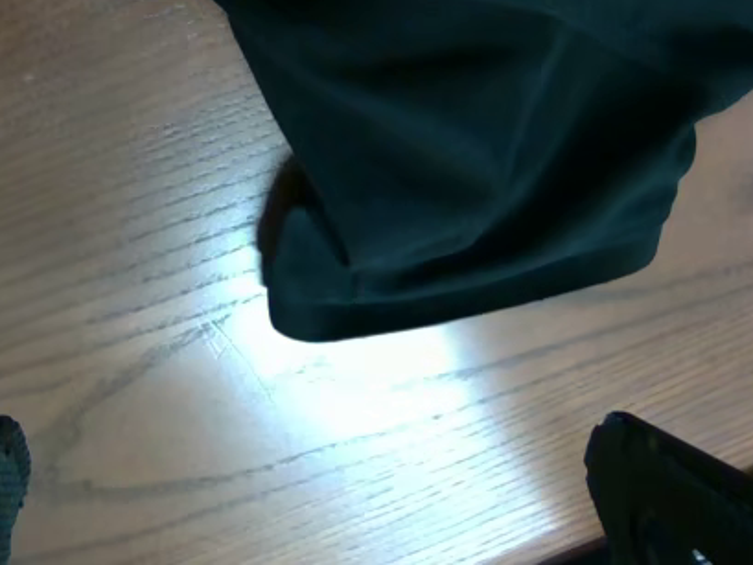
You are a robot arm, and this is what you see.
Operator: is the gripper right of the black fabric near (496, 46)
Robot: Nope
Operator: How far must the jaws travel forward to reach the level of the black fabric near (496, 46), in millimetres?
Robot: 119 mm
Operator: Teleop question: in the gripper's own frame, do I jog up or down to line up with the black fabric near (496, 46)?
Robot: Up
